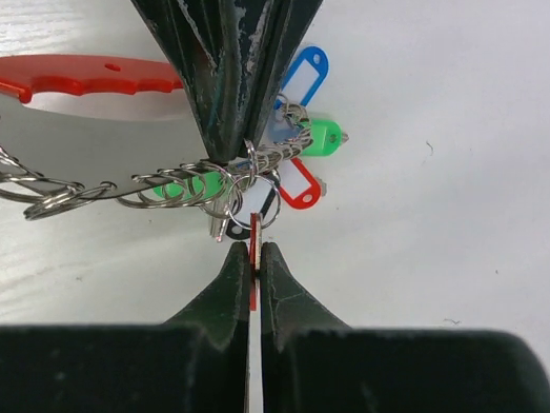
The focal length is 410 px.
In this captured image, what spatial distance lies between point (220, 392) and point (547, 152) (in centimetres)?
39.3

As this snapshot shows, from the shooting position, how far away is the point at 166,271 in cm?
22.4

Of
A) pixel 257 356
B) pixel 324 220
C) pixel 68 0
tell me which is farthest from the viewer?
pixel 324 220

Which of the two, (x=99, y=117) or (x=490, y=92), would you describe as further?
(x=490, y=92)

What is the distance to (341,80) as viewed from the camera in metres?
0.260

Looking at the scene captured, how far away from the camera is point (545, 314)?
374 mm

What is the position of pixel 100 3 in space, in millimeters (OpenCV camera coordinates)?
(-86, -100, 198)

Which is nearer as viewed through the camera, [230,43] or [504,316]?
[230,43]

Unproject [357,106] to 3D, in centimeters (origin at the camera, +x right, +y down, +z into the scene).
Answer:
(5.3, -6.4, 26.7)

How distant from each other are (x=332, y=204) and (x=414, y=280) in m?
0.092

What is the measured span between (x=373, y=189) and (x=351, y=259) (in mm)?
50

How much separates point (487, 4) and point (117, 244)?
1.023ft

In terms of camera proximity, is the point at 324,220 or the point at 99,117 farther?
the point at 324,220

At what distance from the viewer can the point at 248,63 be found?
105 mm

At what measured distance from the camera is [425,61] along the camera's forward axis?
0.945 ft

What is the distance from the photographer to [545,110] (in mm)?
348

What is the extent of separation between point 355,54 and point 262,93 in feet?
0.555

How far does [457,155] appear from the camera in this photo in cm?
30.9

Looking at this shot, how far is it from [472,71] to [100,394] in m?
0.341

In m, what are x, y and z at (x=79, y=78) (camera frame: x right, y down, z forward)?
(-0.077, -0.050, 0.157)

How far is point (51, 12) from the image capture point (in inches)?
7.45

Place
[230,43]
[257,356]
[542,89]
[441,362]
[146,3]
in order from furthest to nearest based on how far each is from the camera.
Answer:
[542,89] > [146,3] > [230,43] > [257,356] > [441,362]

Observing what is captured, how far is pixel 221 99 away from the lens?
4.67 inches
